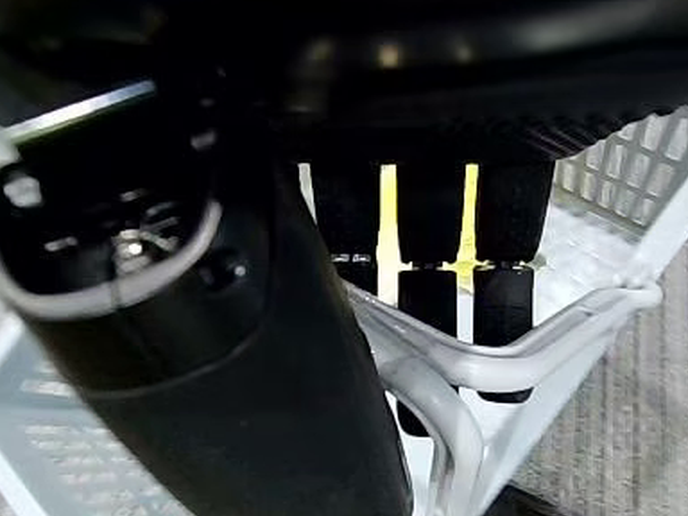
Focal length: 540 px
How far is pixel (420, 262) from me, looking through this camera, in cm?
It's about 13.6 centimeters away.
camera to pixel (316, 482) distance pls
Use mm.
71 millimeters or so.
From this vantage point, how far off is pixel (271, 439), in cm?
I'd say 6.5 centimeters.
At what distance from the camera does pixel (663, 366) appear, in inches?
Looks like 22.7 inches.
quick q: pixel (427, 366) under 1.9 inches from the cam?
No.
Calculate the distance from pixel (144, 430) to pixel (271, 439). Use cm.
That's roughly 1.4 centimeters.
